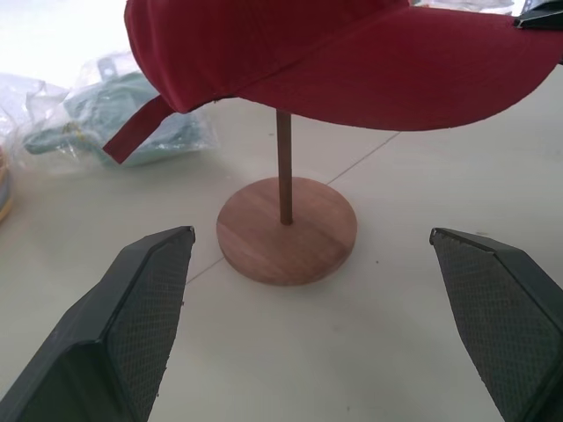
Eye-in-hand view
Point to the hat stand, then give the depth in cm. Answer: (286, 224), 33.1 cm
